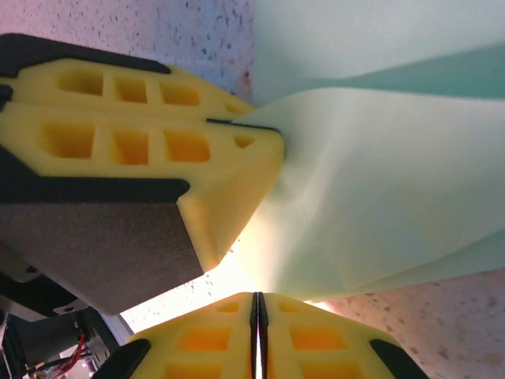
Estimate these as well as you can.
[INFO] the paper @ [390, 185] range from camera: 7.3 cm
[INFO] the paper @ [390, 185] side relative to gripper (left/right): right
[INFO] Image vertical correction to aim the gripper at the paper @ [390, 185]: up
